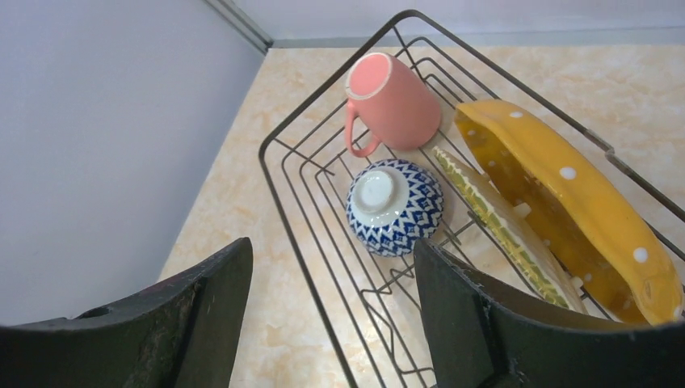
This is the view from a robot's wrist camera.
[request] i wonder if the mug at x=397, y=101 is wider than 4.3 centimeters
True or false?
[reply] true
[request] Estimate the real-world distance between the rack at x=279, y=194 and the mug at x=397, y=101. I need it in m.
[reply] 0.277 meters
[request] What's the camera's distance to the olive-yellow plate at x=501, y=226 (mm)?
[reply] 210 millimeters
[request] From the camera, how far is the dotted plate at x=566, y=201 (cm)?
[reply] 16.7 centimeters
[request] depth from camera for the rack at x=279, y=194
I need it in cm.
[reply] 56.6 centimeters
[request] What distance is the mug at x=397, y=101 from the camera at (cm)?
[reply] 36.0 centimeters
